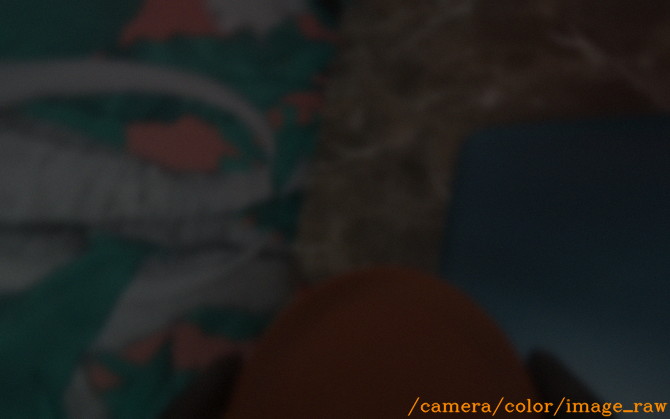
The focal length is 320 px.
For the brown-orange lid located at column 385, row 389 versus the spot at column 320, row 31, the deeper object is the spot at column 320, row 31.
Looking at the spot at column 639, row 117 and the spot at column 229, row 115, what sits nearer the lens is the spot at column 639, row 117.
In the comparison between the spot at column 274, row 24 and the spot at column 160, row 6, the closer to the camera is the spot at column 160, row 6.
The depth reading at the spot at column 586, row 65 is 0.31 m.
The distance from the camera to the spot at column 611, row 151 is 0.28 m.
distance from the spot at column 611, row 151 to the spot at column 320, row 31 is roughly 0.64 m
